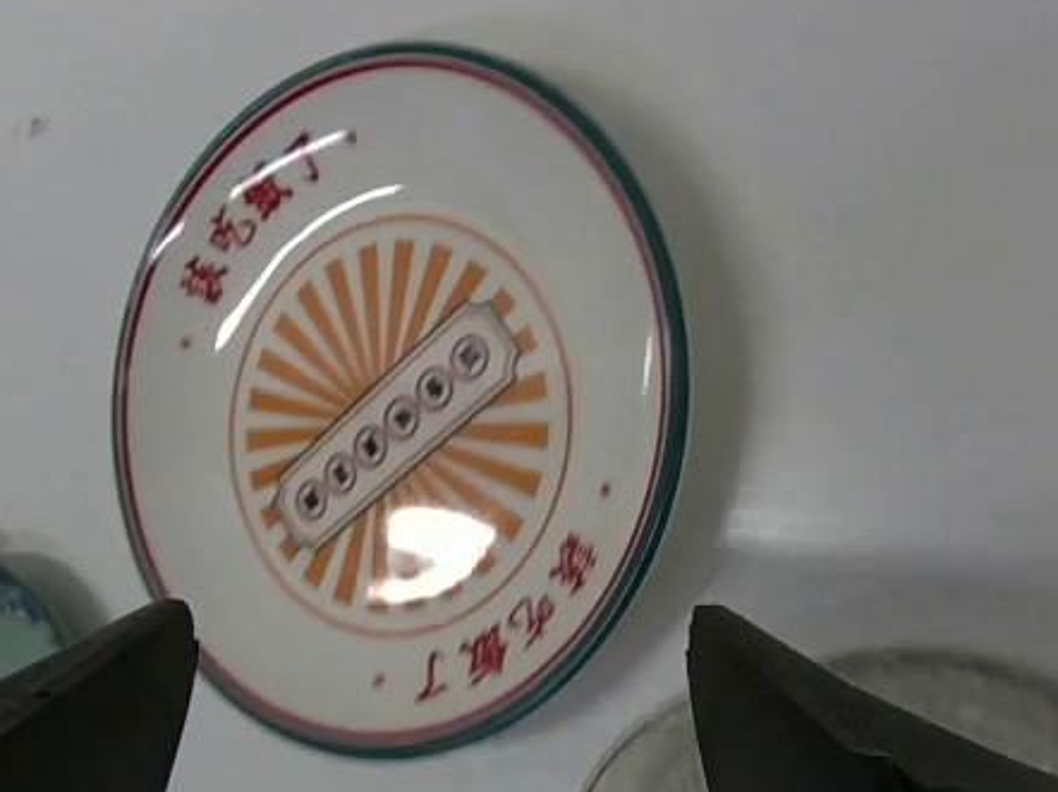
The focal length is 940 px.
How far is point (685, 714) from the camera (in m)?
0.233
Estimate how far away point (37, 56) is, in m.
0.377
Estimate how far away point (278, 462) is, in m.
0.306
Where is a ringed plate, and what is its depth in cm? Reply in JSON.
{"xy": [400, 400], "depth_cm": 28.0}
